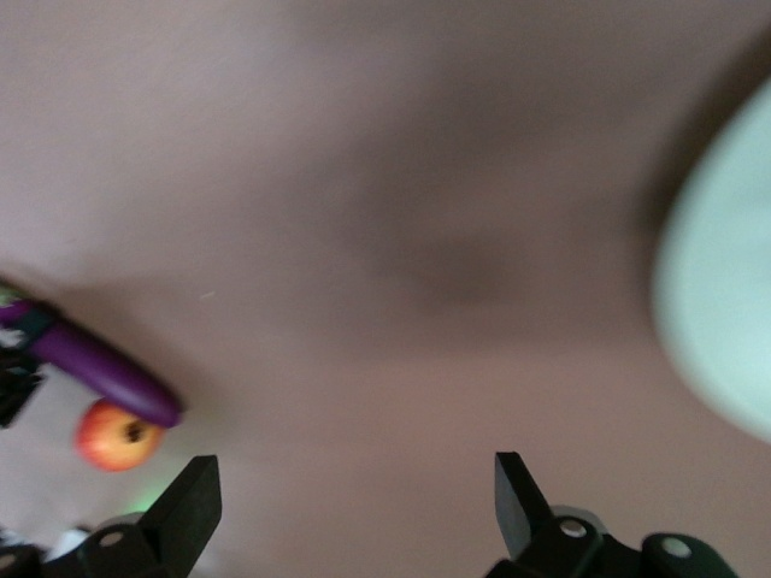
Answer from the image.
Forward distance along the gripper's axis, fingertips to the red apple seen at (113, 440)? Close to 270 millimeters.
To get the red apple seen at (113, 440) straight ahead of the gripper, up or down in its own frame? It's down.
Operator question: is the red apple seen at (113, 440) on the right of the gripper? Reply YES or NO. NO
